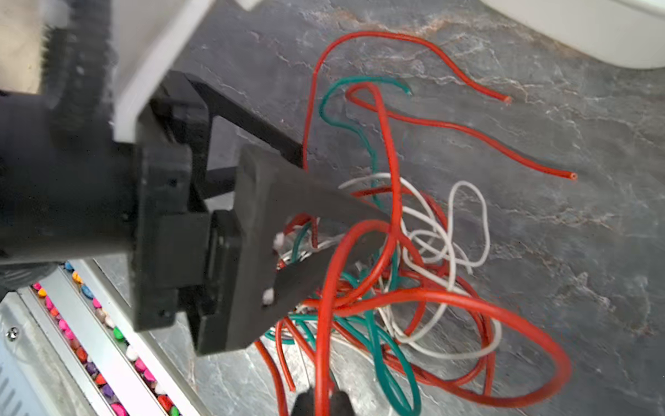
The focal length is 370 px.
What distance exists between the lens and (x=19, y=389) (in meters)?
0.273

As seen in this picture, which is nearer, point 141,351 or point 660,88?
point 660,88

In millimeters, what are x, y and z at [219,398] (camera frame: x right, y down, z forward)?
(-72, 113, 234)

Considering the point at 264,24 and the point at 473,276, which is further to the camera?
the point at 264,24

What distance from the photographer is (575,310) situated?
0.194 m

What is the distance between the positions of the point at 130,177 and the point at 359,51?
0.579ft

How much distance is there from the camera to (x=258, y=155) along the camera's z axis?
11.4cm

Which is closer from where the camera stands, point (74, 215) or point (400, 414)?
point (74, 215)

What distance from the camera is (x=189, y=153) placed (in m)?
0.110

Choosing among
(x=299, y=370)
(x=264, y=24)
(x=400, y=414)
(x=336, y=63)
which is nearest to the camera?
(x=400, y=414)

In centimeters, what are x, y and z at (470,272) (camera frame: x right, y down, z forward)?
(7.6, 3.3, 20.9)

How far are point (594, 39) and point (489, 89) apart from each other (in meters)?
0.052

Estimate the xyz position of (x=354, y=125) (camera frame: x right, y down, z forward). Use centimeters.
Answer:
(1.4, -5.0, 24.1)

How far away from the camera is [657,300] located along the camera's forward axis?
0.613 ft

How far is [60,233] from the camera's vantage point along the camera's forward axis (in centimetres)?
11.8

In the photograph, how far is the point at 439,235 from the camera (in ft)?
0.698

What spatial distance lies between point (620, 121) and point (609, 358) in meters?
0.115

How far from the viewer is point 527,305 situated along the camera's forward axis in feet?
0.657

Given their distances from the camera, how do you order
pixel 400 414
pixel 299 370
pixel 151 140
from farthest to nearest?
pixel 299 370
pixel 400 414
pixel 151 140

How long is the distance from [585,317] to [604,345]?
0.55 inches

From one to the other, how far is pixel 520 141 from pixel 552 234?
5.1 cm

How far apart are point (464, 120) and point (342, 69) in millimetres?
85

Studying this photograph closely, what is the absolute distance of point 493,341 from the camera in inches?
7.88
